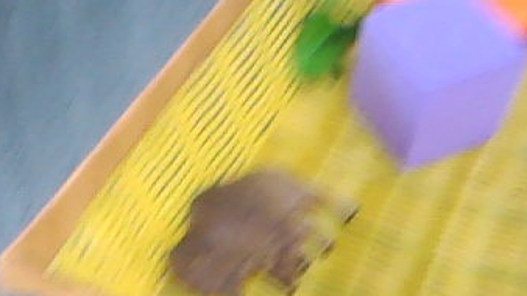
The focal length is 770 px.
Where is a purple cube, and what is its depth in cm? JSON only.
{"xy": [443, 59], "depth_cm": 37.2}
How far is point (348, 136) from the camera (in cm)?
41.8
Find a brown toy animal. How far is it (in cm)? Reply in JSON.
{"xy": [251, 228], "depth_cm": 33.1}
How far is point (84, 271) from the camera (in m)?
0.290
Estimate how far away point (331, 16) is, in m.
0.432
